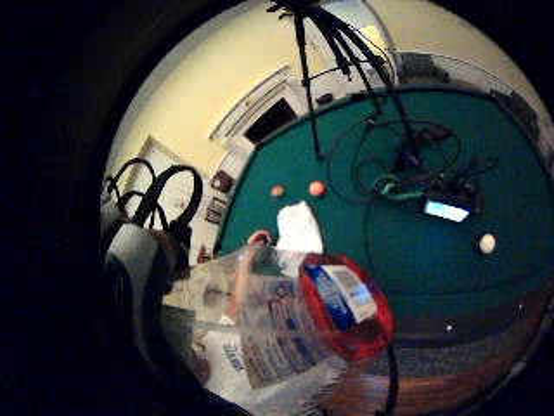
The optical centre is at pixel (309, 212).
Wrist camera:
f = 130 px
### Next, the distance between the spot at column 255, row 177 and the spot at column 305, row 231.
approx. 0.804 m

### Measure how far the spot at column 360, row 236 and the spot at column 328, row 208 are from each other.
approx. 0.169 m

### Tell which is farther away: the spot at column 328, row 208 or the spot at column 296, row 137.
the spot at column 296, row 137

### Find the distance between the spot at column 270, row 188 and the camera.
approx. 0.806 m

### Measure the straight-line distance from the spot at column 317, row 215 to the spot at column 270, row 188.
approx. 0.434 m

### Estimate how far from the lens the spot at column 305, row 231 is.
approx. 0.460 m

